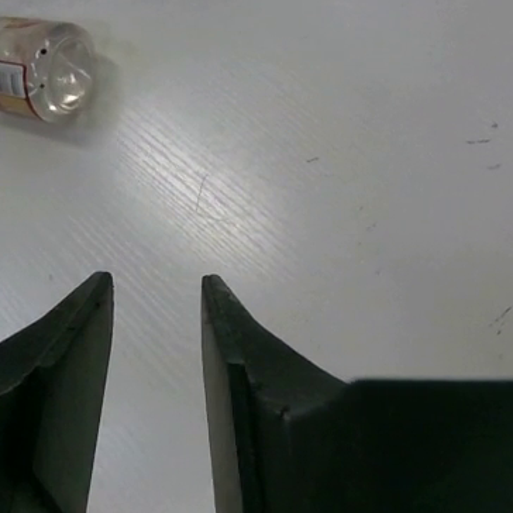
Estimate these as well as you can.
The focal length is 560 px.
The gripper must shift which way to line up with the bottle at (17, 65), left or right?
left
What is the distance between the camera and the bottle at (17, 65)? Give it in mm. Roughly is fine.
296
